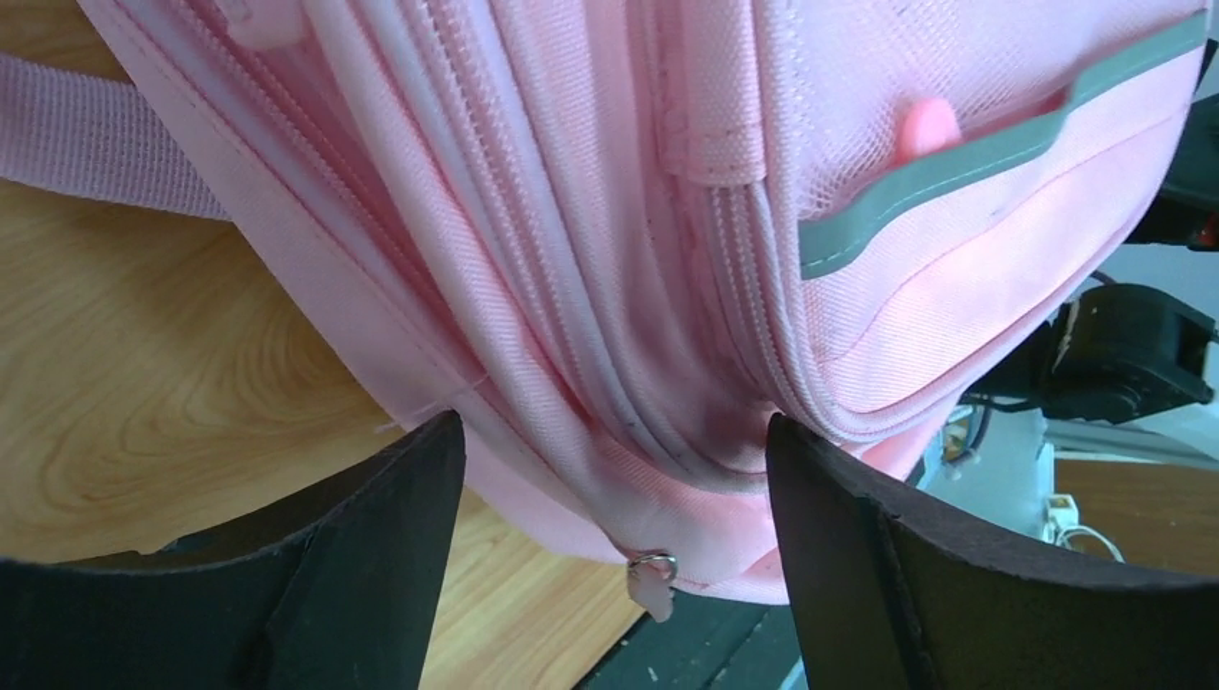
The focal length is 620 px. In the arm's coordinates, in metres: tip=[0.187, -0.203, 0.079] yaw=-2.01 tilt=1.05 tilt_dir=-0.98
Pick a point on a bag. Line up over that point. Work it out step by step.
Bag: pixel (633, 222)
Going straight down, the gripper lands at: (614, 423)
Error right in the picture ≈ -0.029 m, after correcting for the viewing angle (in raw pixels, the point is right of the landing spot)
Error up in the picture ≈ 0.041 m
Picture right, in the arm's axes = (cos(yaw), sin(yaw)) = (cos(-2.01), sin(-2.01)) = (-0.425, -0.905)
Picture up, in the arm's axes = (-sin(yaw), cos(yaw)) = (0.905, -0.425)
Move = error right · picture right + error up · picture up = -0.029 · (-0.425, -0.905) + 0.041 · (0.905, -0.425) = (0.049, 0.009) m
New position = tip + move = (0.187, -0.203) + (0.049, 0.009) = (0.236, -0.194) m
Distance to move = √(0.049² + 0.009²) = 0.050 m
Lined up to begin with (within 0.02 m)? 0.050 ≥ 0.02, so no
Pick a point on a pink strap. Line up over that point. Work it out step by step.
Pink strap: pixel (86, 143)
Going straight down, the gripper lands at: (614, 423)
Error right in the picture ≈ -0.094 m
Error up in the picture ≈ 0.062 m
Picture right, in the arm's axes = (cos(yaw), sin(yaw)) = (cos(-2.01), sin(-2.01)) = (-0.425, -0.905)
Picture up, in the arm's axes = (-sin(yaw), cos(yaw)) = (0.905, -0.425)
Move = error right · picture right + error up · picture up = -0.094 · (-0.425, -0.905) + 0.062 · (0.905, -0.425) = (0.096, 0.059) m
New position = tip + move = (0.187, -0.203) + (0.096, 0.059) = (0.283, -0.144) m
Distance to move = √(0.096² + 0.059²) = 0.113 m
Lined up to begin with (within 0.02 m)? 0.113 ≥ 0.02, so no
